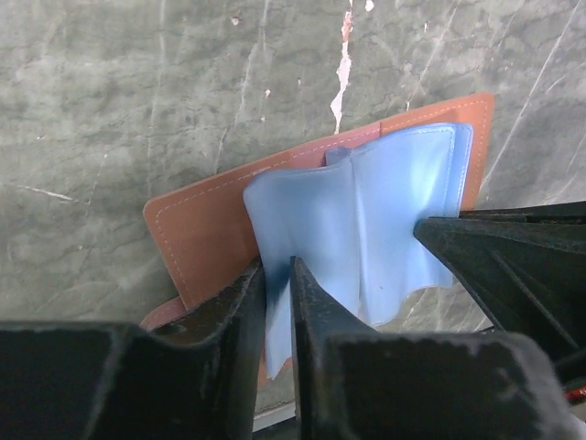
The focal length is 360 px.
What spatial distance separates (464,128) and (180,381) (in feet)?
0.560

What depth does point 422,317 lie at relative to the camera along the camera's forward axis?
0.746 feet

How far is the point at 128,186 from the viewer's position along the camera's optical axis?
0.395ft

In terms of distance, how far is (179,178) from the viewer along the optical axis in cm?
12.7

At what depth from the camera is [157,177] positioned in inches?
4.87

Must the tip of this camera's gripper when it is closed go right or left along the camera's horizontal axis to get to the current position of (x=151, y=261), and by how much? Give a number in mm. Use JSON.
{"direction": "left", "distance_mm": 54}

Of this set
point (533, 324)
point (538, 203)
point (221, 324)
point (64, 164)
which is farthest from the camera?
point (538, 203)

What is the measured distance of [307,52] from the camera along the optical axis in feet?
0.429

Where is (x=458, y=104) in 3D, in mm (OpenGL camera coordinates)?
(78, 55, -167)

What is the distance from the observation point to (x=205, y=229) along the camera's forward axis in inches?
5.41

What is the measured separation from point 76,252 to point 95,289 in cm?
1.6

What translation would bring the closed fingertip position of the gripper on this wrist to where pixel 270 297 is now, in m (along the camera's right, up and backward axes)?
(-0.011, -0.014, -0.010)

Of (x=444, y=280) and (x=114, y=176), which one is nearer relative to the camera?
(x=114, y=176)

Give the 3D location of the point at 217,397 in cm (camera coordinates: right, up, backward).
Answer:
(-1.3, -3.1, -6.4)

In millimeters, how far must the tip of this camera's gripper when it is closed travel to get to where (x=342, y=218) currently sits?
31

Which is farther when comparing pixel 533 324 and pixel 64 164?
pixel 533 324

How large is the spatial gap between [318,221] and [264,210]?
0.025 metres

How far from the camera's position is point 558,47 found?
7.54 inches

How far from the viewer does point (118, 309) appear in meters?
0.135

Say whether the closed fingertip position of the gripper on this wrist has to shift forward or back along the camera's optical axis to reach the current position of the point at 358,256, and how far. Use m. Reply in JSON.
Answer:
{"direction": "forward", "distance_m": 0.022}

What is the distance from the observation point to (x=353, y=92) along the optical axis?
0.146 metres

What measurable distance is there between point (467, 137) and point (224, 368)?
0.160m

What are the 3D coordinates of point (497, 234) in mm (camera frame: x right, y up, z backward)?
(85, -5, -148)

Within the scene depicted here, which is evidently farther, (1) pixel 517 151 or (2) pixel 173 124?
(1) pixel 517 151

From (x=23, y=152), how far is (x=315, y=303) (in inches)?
3.74

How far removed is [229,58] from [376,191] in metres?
0.084

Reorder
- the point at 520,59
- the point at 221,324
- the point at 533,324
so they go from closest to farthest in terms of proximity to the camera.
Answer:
the point at 221,324 < the point at 533,324 < the point at 520,59
